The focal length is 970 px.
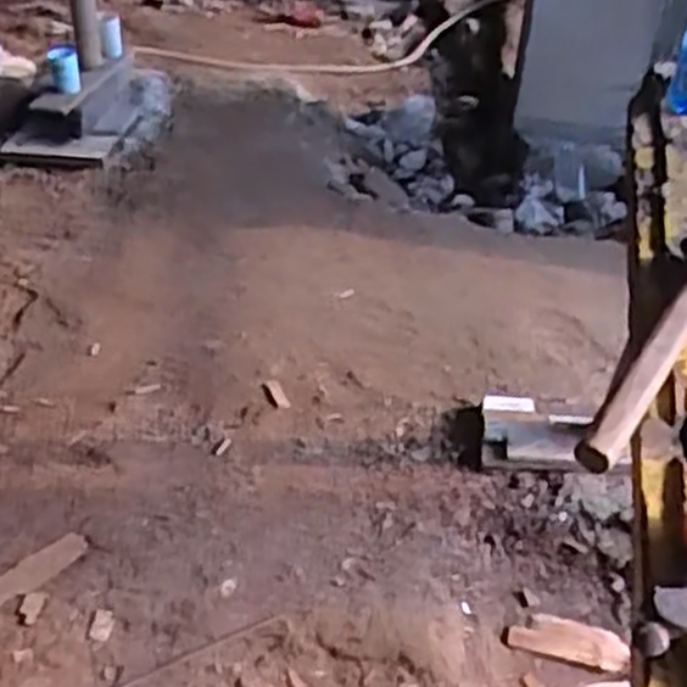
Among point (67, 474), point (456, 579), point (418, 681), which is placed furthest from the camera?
point (67, 474)

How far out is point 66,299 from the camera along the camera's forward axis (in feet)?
8.523

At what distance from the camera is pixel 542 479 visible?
1776 millimetres

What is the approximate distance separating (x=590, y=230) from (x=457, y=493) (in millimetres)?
1187

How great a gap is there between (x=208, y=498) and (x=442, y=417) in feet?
1.573

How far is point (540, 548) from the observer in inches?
66.63

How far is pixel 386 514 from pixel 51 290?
1.321 meters

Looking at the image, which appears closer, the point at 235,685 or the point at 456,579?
the point at 235,685

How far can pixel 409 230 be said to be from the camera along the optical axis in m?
2.542

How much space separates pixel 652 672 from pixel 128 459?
4.847ft

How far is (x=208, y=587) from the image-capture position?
162.6cm

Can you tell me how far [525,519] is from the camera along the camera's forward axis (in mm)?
1727

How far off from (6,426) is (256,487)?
0.594m

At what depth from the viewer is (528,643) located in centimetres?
159.1

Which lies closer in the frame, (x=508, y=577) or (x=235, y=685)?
(x=235, y=685)

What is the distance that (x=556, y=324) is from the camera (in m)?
2.098

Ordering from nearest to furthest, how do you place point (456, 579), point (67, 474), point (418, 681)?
point (418, 681) < point (456, 579) < point (67, 474)

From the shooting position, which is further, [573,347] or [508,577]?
[573,347]

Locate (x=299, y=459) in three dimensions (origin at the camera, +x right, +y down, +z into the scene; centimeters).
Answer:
(-8.5, 22.3, 187.3)

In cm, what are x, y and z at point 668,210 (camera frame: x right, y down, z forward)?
(35.0, -14.4, 102.7)

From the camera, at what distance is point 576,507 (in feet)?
5.728

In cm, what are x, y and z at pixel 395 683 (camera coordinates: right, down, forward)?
(8.0, 51.9, 149.3)

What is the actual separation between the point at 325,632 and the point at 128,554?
0.400 metres
